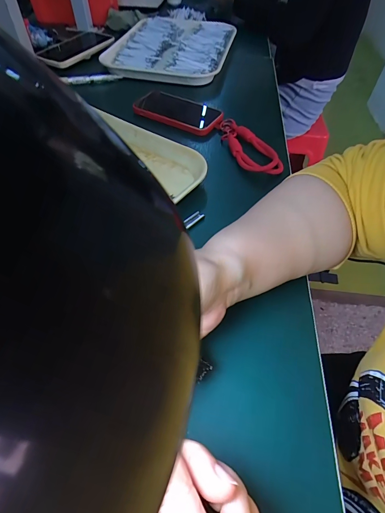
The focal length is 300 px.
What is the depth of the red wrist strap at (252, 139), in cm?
41.2
